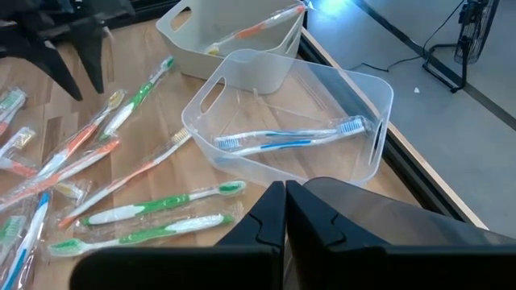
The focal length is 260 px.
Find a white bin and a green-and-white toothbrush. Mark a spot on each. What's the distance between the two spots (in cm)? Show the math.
White bin: pixel (221, 16), depth ≈ 45.7 cm
Green-and-white toothbrush: pixel (70, 248), depth ≈ 26.0 cm
Difference in the image plane ≈ 35.1 cm
Depth difference = 45.7 - 26.0 = 19.7 cm
Distance = sqrt(difference in the image plane^2 + depth difference^2) = sqrt(35.1^2 + 19.7^2) = 40.3 cm
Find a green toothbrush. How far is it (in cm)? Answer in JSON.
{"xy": [117, 121], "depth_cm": 36.8}
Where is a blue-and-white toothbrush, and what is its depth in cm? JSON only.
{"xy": [27, 244], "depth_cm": 26.6}
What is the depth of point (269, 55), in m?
0.325
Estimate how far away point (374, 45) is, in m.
1.849
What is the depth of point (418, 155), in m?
0.302
